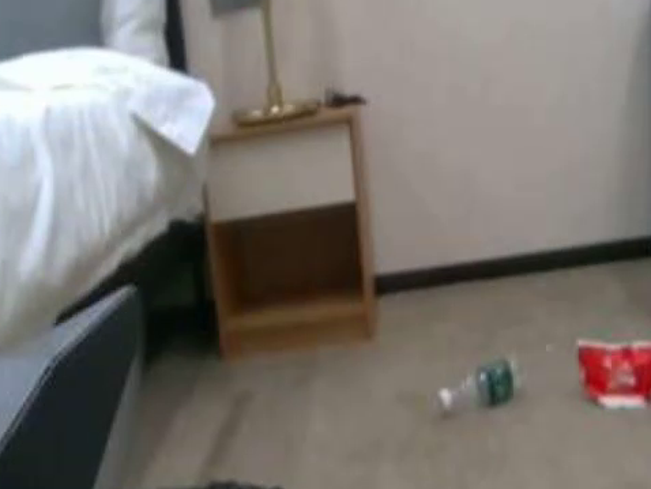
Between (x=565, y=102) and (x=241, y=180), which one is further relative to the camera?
(x=565, y=102)

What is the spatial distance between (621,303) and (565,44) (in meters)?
0.575

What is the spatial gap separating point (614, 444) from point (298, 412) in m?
0.629

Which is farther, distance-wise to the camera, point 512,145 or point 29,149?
point 512,145

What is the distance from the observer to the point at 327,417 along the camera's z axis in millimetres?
1359

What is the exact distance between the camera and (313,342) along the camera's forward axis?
1.728 meters

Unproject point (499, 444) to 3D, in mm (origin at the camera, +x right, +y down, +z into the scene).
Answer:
(307, 267, 1156)

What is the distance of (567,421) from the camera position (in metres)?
1.183

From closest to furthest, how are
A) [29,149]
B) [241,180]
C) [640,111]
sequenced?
[29,149], [241,180], [640,111]

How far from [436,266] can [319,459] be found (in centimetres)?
87.8

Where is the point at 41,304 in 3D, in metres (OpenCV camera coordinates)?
(-0.380, 0.061, 0.902)

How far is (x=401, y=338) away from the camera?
167.7 centimetres

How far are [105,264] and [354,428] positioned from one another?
516 millimetres

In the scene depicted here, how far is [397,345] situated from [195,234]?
22.75 inches

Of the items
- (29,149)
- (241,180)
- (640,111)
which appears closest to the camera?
(29,149)

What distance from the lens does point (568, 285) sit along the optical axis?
182.6 cm

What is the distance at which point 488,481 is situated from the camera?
106.0cm

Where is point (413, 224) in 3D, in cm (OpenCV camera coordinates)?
(26.0, -4.3, 197.4)

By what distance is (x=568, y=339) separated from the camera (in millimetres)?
1496

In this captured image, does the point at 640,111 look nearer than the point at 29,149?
No

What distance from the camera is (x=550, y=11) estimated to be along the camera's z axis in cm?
184.5

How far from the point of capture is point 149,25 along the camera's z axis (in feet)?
5.872

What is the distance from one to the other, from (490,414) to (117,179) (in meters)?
0.770
